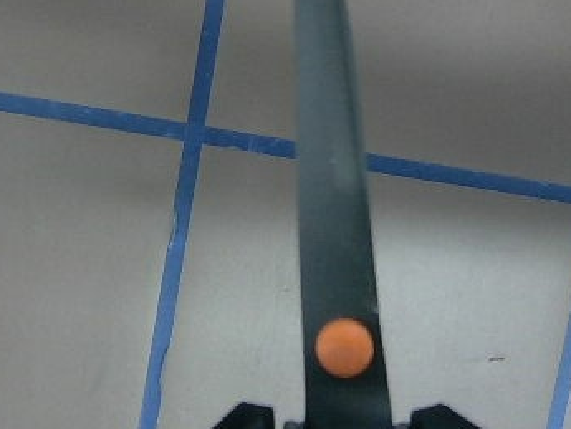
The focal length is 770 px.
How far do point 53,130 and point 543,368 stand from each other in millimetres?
314

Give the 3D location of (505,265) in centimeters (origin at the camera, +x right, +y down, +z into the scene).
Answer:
(12.8, 2.9, 45.0)

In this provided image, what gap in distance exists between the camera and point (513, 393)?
466 millimetres

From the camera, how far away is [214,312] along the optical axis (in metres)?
0.435

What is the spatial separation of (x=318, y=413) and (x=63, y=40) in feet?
1.015

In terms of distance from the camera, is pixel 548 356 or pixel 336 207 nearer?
pixel 336 207

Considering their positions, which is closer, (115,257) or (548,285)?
(115,257)

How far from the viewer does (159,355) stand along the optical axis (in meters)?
0.437

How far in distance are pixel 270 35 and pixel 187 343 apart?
6.99 inches

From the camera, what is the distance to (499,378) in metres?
0.463

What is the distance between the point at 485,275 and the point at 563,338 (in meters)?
0.063

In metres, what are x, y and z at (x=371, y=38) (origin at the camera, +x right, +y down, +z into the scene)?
(0.047, -0.096, 0.415)

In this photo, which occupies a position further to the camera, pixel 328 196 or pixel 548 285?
pixel 548 285

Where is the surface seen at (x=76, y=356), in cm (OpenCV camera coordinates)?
(-11.6, 7.8, 43.1)

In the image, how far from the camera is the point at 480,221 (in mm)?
443

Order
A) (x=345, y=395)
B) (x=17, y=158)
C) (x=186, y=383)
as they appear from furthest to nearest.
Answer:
(x=186, y=383) → (x=17, y=158) → (x=345, y=395)

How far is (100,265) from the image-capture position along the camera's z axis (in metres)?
0.423

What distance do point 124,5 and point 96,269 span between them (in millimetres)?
143

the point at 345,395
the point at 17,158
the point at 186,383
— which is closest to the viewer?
the point at 345,395

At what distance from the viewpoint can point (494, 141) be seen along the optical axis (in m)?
0.434

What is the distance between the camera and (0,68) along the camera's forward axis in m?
0.396

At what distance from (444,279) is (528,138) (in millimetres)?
94

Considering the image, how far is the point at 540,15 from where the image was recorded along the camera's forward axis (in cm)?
42.3
